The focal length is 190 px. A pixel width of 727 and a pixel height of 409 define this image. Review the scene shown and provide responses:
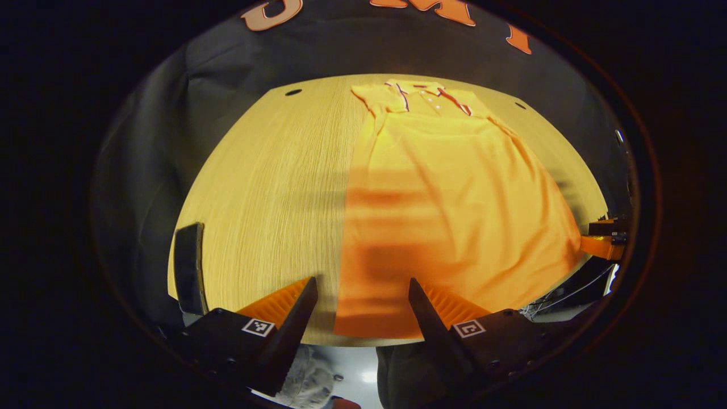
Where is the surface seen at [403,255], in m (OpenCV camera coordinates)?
(0.042, 0.053, 0.175)

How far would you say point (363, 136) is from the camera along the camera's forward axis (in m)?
0.278

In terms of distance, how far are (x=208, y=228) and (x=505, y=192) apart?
448 mm

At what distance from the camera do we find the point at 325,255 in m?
0.182

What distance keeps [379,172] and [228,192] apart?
24.4cm

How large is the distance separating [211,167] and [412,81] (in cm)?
61.1

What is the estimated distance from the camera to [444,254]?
172mm

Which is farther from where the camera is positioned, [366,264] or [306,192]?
[306,192]

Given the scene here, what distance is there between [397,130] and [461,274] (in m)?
0.265

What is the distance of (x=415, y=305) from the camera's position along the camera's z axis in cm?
11.8

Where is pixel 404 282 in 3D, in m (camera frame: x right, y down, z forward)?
(0.041, 0.079, 0.161)

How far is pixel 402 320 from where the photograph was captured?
0.140m

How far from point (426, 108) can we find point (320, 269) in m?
0.411

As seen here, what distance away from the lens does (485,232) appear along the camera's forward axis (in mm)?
177

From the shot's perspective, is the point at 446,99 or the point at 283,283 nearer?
the point at 283,283

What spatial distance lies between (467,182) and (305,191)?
0.216 m

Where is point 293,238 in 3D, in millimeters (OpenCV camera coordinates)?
(-78, 36, 194)

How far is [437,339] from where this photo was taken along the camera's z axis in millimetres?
64

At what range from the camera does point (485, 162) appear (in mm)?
232

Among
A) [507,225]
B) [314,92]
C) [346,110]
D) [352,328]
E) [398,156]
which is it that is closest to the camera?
[352,328]

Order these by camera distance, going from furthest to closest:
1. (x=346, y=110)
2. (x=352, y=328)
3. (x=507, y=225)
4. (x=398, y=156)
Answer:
(x=346, y=110)
(x=398, y=156)
(x=507, y=225)
(x=352, y=328)

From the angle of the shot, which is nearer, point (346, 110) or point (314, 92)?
point (346, 110)

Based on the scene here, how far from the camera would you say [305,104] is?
38.9 centimetres
